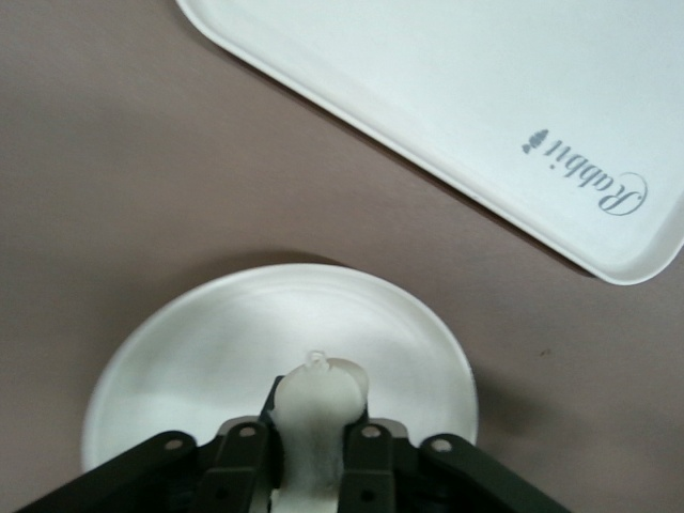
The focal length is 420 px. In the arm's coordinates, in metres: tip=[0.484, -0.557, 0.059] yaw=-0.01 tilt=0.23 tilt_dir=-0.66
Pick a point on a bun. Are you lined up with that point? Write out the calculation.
Bun: pixel (319, 416)
Going straight down, the gripper lands at: (306, 356)
Error right in the image ≈ -0.004 m
Error up in the image ≈ 0.026 m, ignoring height (the point only appears below the landing spot because of the viewpoint)
Image right, in the arm's axes = (cos(yaw), sin(yaw)) = (cos(-0.01), sin(-0.01)) = (1.000, -0.010)
Image up, in the arm's axes = (-sin(yaw), cos(yaw)) = (0.010, 1.000)
Move = error right × image right + error up × image up = -0.004 × (1.000, -0.010) + 0.026 × (0.010, 1.000) = (-0.004, 0.026) m
New position = tip + move = (0.484, -0.557) + (-0.004, 0.026) = (0.480, -0.531) m
Distance to move = √((-0.004)² + 0.026²) = 0.026 m
Lined up (within 0.02 m)? 0.026 ≥ 0.02, so no
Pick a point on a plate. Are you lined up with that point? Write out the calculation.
Plate: pixel (191, 353)
Going straight down, the gripper lands at: (306, 356)
Error right in the image ≈ -0.057 m
Error up in the image ≈ 0.007 m
Image right, in the arm's axes = (cos(yaw), sin(yaw)) = (cos(-0.01), sin(-0.01)) = (1.000, -0.010)
Image up, in the arm's axes = (-sin(yaw), cos(yaw)) = (0.010, 1.000)
Move = error right × image right + error up × image up = -0.057 × (1.000, -0.010) + 0.007 × (0.010, 1.000) = (-0.057, 0.008) m
New position = tip + move = (0.484, -0.557) + (-0.057, 0.008) = (0.427, -0.549) m
Distance to move = √((-0.057)² + 0.008²) = 0.058 m
Lined up (within 0.02 m)? 0.058 ≥ 0.02, so no
